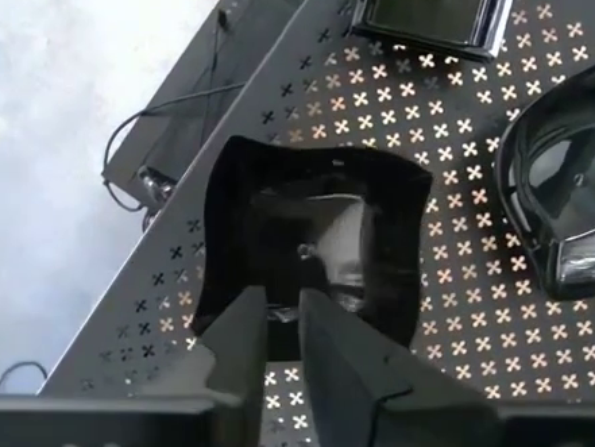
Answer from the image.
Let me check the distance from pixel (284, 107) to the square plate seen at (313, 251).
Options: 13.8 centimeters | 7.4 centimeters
7.4 centimeters
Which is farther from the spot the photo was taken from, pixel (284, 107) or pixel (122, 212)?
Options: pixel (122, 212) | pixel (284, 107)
pixel (122, 212)
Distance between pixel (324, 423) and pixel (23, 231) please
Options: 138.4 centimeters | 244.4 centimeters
138.4 centimeters
